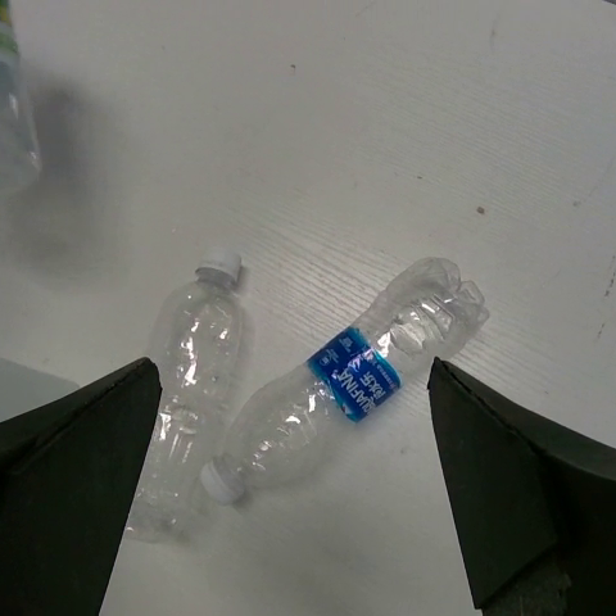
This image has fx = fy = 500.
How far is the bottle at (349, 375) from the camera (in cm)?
33.6
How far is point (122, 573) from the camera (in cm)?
37.6
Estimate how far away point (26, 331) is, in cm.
42.3
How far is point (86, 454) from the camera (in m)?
0.104
